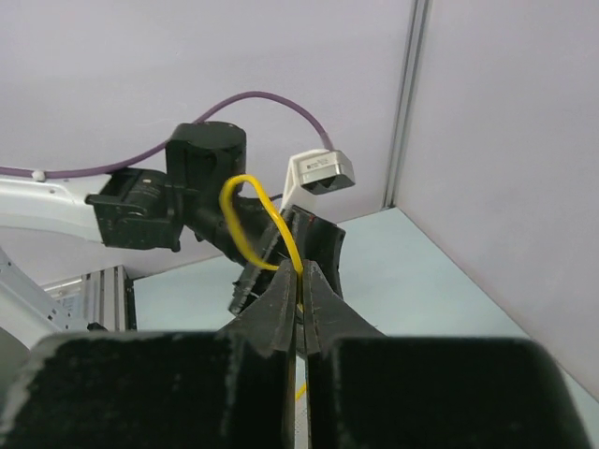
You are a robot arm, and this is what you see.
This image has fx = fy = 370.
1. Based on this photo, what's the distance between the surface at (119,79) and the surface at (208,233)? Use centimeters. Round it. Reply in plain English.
The segment joining the surface at (119,79) and the surface at (208,233) has a length of 45 cm.
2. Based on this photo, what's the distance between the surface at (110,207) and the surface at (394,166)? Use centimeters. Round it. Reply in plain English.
The segment joining the surface at (110,207) and the surface at (394,166) has a length of 78 cm.
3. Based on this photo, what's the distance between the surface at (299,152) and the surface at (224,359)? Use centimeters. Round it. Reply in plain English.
The segment joining the surface at (299,152) and the surface at (224,359) has a length of 85 cm.
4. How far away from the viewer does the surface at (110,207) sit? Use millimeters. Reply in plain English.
The surface at (110,207) appears at a camera distance of 333 mm.
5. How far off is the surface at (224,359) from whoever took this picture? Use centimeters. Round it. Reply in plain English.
The surface at (224,359) sits 3 cm from the camera.
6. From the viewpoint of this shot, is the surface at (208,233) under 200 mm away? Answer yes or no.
No.
